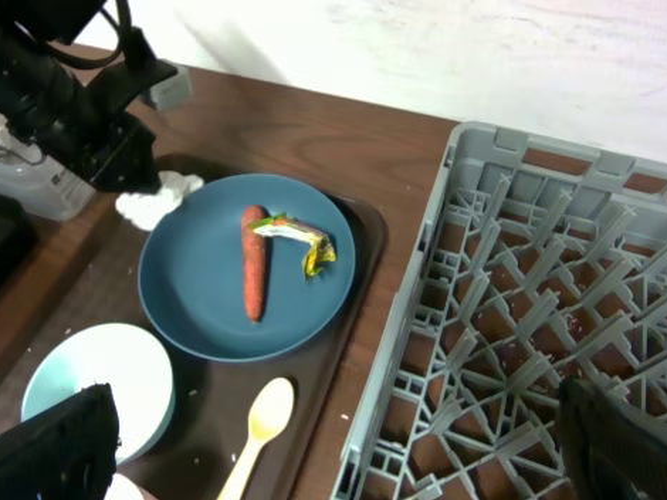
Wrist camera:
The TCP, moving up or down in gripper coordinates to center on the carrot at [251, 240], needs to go 10.8 cm down.
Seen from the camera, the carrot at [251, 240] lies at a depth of 46.0 cm.
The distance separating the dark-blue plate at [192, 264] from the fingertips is 40.1 cm.
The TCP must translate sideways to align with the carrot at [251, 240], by 7.8 cm to the left.
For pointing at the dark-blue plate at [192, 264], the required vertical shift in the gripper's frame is down.
